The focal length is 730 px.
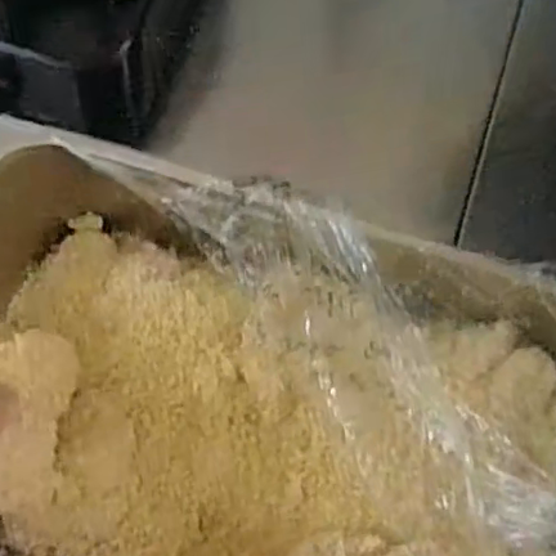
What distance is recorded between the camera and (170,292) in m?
0.64

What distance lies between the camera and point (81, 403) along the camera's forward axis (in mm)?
577

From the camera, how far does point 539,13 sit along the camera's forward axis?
762 mm

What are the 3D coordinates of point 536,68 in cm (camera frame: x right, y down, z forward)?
(27.2, -21.7, 77.5)

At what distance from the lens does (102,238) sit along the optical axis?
26.60 inches

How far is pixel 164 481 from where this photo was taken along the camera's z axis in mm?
580

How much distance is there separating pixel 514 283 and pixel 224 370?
23.8cm

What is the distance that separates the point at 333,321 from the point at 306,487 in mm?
133

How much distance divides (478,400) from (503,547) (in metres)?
0.11

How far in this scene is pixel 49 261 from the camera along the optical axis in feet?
2.22

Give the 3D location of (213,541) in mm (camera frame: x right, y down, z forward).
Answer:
(-51, 210, 573)

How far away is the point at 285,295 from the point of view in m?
0.59

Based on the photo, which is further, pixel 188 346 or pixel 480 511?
pixel 188 346

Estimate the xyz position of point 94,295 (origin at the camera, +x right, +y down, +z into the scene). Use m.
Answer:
(-0.158, 0.017, 0.648)

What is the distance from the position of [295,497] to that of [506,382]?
7.46 inches

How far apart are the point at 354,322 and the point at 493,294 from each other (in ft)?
0.36

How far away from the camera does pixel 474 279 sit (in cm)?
55.6

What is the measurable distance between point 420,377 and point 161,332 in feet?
0.70

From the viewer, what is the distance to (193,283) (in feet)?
2.11
